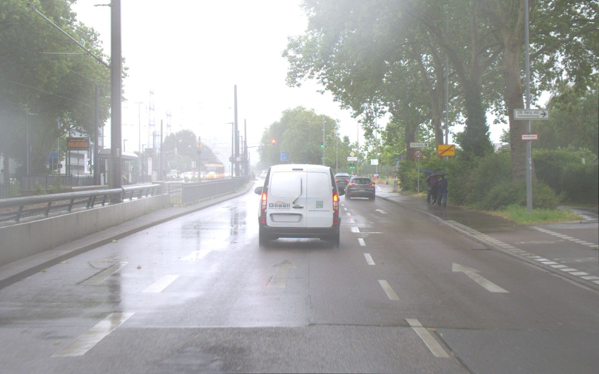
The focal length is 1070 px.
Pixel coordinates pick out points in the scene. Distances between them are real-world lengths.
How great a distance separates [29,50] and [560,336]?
66092mm

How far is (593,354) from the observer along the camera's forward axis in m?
9.43

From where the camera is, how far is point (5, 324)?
10780mm

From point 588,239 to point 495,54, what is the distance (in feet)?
93.5

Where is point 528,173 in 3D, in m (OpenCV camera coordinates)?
(8.81, -0.36, 40.85)

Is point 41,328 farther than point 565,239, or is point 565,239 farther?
point 565,239

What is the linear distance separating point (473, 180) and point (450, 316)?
36854 millimetres

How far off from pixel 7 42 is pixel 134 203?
1666 inches

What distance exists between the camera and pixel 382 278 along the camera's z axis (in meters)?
16.0

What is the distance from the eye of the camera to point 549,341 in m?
10.1

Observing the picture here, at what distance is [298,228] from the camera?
2178 cm

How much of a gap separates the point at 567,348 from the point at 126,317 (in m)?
4.45

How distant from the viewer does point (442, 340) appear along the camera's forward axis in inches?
396

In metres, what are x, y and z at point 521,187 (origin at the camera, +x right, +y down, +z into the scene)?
(8.36, 0.16, 39.98)

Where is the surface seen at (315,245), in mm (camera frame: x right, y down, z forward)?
(375, 1263, 21827)

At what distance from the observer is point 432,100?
6584cm

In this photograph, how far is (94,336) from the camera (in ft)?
32.5

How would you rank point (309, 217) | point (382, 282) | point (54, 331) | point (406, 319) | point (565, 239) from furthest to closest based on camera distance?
1. point (565, 239)
2. point (309, 217)
3. point (382, 282)
4. point (406, 319)
5. point (54, 331)

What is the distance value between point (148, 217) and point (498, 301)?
20.2m

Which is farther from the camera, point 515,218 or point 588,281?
point 515,218

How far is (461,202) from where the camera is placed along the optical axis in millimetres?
52888

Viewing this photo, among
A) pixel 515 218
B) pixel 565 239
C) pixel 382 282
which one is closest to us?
pixel 382 282

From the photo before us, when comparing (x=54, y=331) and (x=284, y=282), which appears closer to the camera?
(x=54, y=331)
